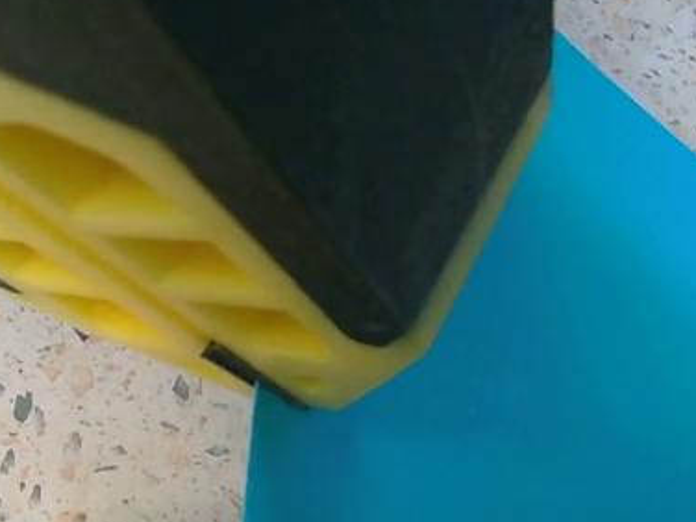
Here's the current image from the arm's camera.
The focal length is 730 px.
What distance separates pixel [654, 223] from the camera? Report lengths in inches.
6 inches
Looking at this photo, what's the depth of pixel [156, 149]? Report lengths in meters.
0.03 meters
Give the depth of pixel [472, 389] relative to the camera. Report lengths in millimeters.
131 millimeters
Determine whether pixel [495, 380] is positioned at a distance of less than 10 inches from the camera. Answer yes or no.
yes
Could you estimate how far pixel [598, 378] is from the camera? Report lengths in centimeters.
14 centimeters
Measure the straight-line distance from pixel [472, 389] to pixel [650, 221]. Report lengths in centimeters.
6 centimeters
